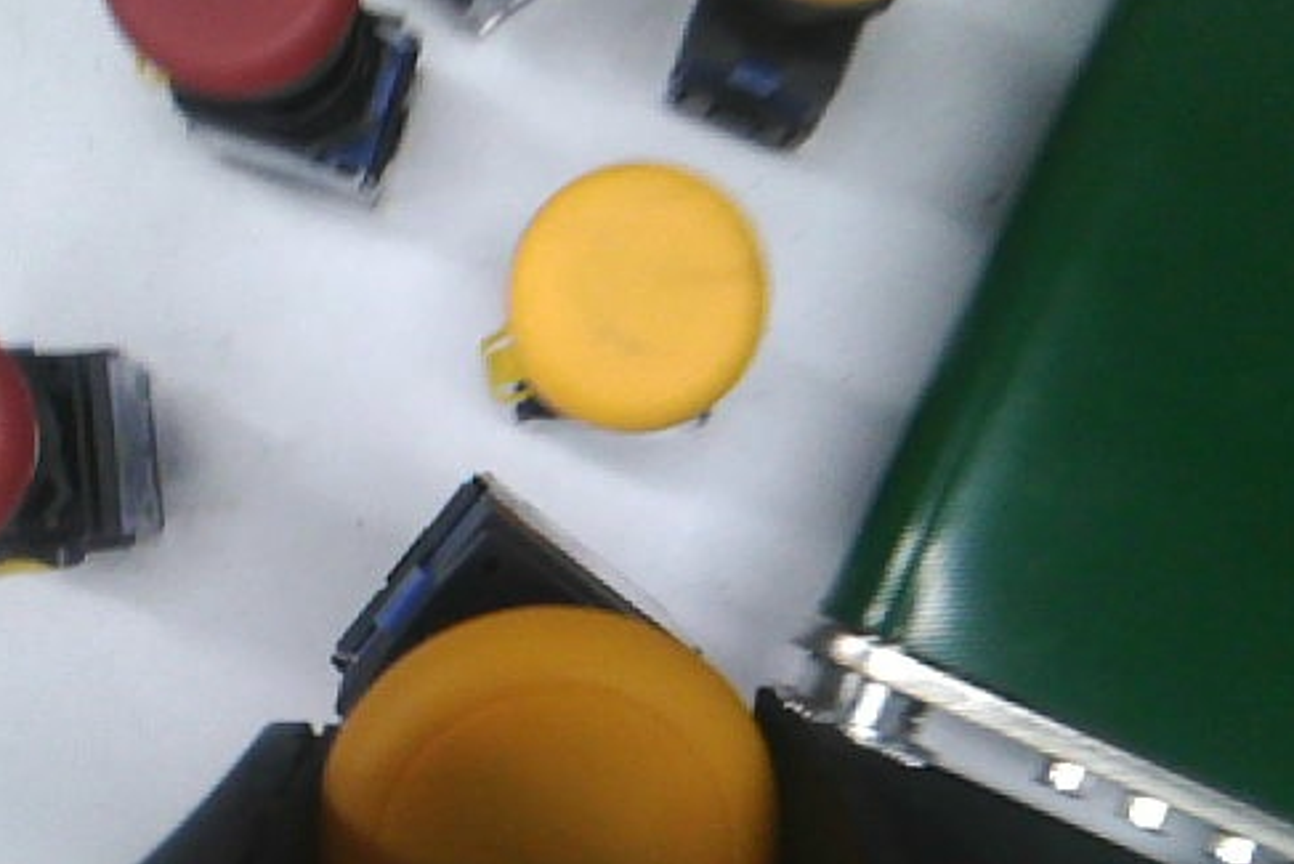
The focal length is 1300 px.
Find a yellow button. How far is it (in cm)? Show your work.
Position in the image: (548, 833)
Opposite edges: (325, 836), (771, 836)
Size in the image = 771 - 325 = 446 px
Physical size ≈ 3.6 cm
Depth = focal length · physical size / size in the image = 1300 · 3.6 / 446 = 10.5 cm
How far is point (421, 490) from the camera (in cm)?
25.9
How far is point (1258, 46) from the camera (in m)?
0.186
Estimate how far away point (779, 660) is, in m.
0.258
